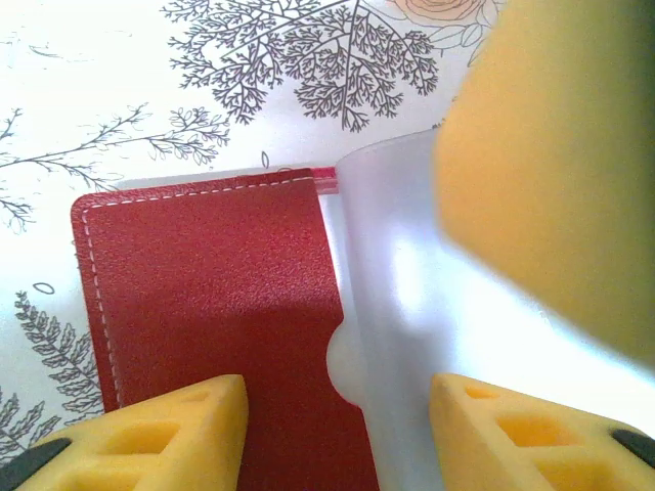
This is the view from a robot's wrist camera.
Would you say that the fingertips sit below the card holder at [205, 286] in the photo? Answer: Yes.
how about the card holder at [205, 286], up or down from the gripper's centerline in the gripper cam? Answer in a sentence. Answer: I'd say up.
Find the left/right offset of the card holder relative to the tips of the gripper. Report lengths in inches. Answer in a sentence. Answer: It comes to 1.3 inches to the left.
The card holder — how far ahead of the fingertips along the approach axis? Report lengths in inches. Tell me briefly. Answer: Estimated 0.6 inches.
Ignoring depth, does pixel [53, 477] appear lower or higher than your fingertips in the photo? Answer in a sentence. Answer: Pixel [53, 477] is lower in the photo.
